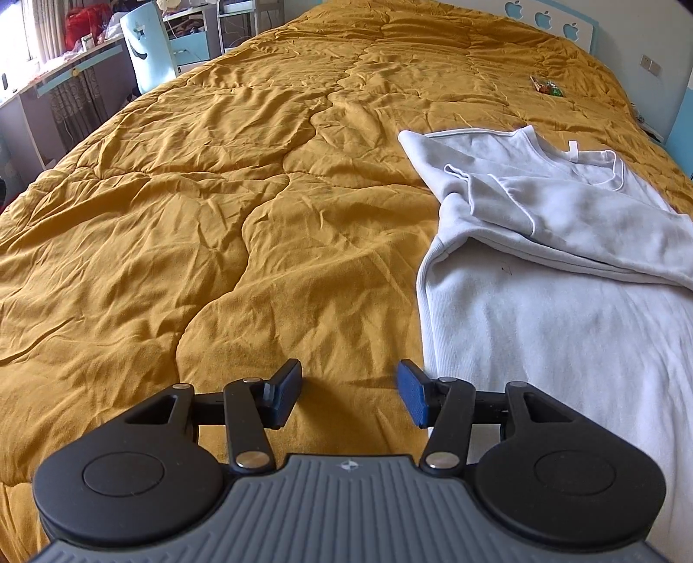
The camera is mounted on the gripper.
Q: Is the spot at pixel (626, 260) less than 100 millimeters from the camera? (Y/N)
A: N
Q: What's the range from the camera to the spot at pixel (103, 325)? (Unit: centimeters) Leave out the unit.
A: 17.6
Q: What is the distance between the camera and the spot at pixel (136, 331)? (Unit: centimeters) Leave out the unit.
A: 17.0
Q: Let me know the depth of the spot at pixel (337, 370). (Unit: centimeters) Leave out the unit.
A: 16.2
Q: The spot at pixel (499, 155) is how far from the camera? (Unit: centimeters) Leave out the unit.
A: 34.7
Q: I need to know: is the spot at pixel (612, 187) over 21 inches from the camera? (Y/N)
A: N
